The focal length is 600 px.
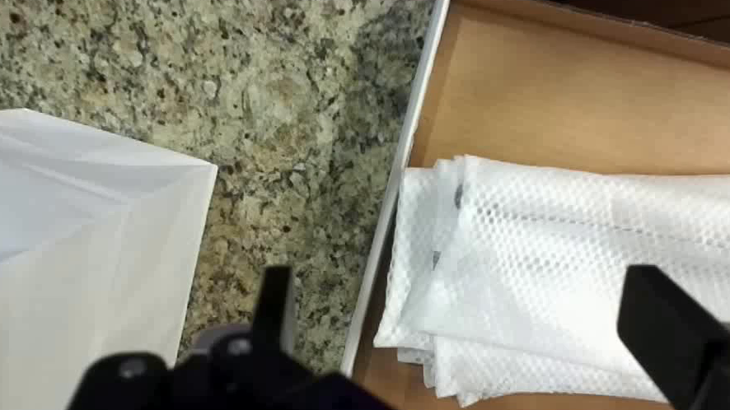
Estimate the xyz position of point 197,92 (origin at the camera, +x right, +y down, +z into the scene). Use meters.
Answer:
(-0.119, -0.080, 0.431)

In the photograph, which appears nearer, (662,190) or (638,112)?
(662,190)

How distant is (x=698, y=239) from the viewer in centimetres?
38.3

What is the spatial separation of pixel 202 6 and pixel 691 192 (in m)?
0.34

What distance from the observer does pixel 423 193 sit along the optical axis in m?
0.38

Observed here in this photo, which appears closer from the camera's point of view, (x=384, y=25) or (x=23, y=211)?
(x=23, y=211)

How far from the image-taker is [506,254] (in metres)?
0.37

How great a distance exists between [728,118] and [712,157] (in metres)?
0.03

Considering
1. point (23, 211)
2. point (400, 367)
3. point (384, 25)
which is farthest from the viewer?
point (400, 367)

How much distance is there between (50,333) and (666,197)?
35.2cm

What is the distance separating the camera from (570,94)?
0.42 m

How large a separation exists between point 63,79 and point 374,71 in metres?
0.22

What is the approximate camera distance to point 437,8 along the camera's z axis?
0.39 meters

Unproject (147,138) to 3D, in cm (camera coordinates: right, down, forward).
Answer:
(-15.8, -4.8, 43.9)

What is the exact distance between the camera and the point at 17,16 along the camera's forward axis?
0.42 meters

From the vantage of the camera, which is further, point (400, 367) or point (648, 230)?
point (400, 367)

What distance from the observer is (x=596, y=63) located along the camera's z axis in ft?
1.37

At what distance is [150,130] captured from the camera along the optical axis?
0.44 m

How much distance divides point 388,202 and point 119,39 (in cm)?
22.1

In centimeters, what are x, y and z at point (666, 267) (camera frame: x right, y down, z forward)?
(19.4, 4.1, 39.3)

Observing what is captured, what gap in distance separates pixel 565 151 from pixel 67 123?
35.3 centimetres

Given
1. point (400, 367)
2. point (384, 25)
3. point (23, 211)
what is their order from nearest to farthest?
point (23, 211)
point (384, 25)
point (400, 367)

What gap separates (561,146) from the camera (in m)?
0.43
